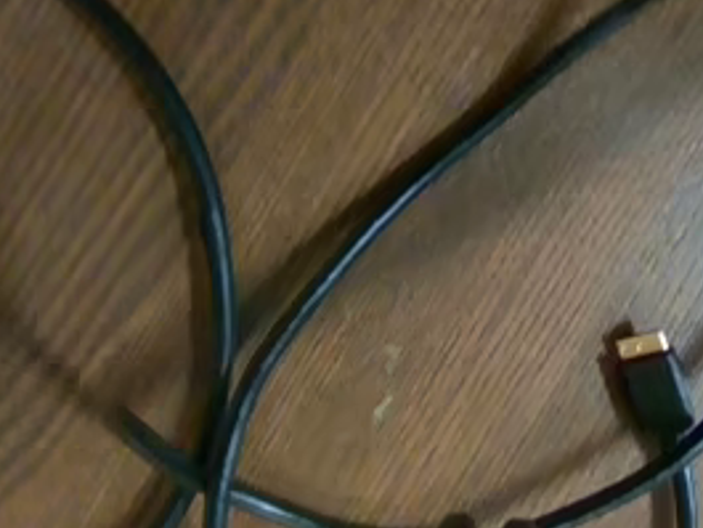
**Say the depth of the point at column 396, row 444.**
22.7 centimeters

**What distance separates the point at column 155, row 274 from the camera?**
22.7 centimeters

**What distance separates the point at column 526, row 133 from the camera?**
21.6 centimeters

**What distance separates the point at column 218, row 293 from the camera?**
22.2 centimeters

